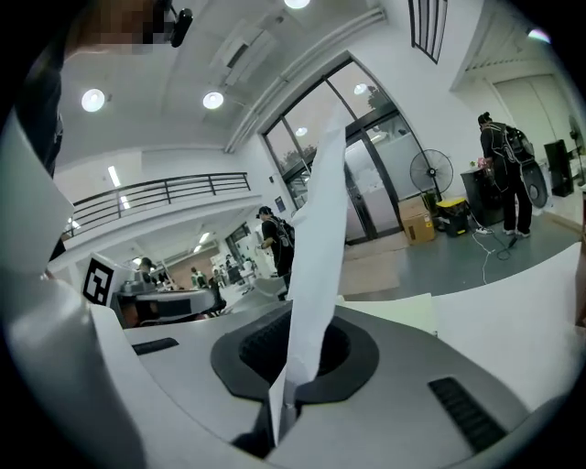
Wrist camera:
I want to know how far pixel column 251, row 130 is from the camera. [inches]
I'd say 156.1 in.
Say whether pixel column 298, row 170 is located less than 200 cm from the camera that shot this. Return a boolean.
false
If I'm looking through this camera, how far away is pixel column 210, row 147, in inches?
About 150.5 in from the camera.
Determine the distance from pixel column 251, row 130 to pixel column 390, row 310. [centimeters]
Somewhere around 557.5 cm.
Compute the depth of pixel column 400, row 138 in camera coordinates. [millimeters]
Pixel column 400, row 138 sits about 2204 mm away.
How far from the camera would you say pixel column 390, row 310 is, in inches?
Pixel column 390, row 310 sits about 13.7 in away.
